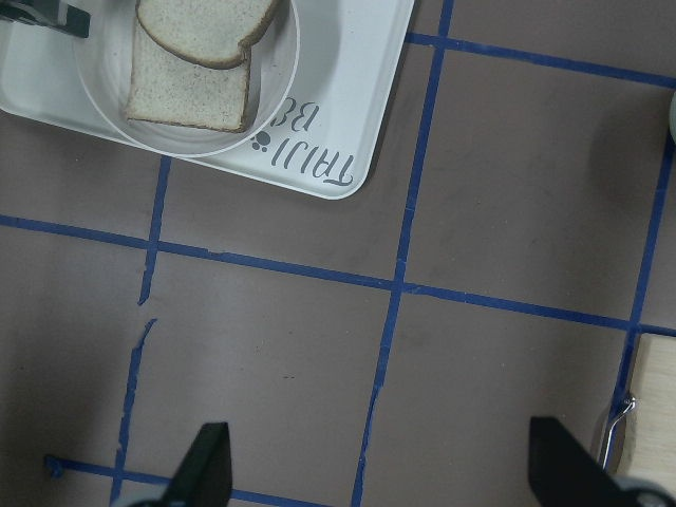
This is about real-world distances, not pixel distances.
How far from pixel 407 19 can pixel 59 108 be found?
1.134ft

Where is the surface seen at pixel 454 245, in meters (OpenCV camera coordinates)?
(0.112, -0.008, 0.482)

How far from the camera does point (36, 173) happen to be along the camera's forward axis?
0.480 meters

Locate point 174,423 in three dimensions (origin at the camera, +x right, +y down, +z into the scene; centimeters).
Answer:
(-16.6, 17.0, 49.3)

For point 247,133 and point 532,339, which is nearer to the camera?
point 247,133

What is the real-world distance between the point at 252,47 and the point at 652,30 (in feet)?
1.247

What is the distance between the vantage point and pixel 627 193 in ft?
1.562

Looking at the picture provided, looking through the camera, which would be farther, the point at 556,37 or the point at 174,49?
the point at 556,37

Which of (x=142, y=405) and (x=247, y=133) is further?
(x=142, y=405)

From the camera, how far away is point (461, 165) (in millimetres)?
477

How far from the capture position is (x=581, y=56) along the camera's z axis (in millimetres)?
468

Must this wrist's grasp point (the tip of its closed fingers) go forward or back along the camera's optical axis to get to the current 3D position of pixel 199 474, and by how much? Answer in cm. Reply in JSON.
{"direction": "back", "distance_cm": 4.4}

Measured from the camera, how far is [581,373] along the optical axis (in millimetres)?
488

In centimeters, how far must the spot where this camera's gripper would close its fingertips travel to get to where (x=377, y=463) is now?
37.1

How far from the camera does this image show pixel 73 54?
430 mm

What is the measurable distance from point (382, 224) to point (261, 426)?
236 millimetres

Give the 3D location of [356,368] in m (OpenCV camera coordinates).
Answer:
(0.016, 0.114, 0.490)

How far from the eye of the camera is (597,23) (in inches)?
18.35

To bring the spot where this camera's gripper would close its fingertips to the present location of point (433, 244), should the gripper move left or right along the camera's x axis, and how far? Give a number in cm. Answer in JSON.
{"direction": "right", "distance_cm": 8.0}

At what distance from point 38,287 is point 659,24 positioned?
2.147 feet

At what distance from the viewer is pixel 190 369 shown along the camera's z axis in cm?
48.8

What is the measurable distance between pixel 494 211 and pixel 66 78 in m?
0.436

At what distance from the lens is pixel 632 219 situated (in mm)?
478

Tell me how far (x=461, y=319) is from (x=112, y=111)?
385mm

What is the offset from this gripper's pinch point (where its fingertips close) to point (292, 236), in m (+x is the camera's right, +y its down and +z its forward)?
(-0.059, -0.075, 0.322)
